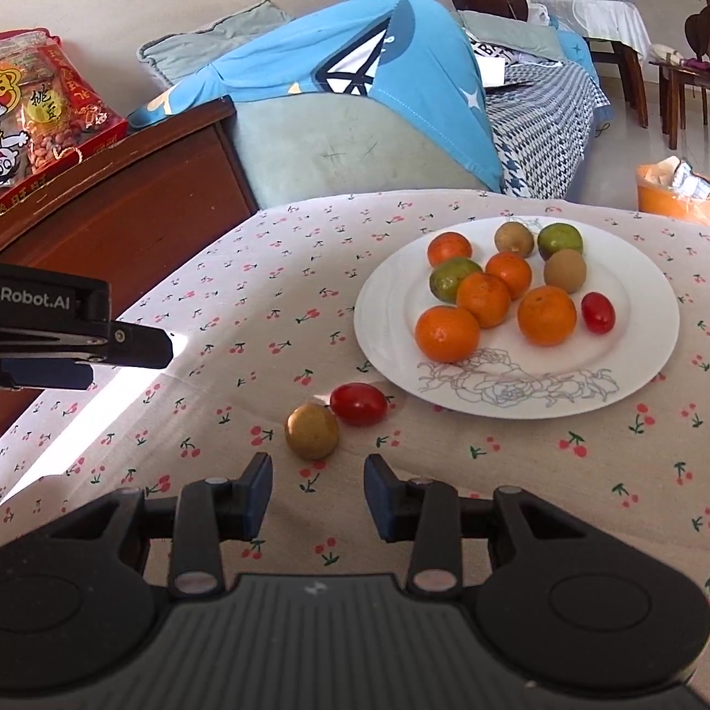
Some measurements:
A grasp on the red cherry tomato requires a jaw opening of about 30 mm.
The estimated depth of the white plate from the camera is 158 mm.
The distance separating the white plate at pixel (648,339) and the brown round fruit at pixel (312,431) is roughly 181 mm.
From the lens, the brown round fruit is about 186 mm away.
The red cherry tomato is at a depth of 197 mm.
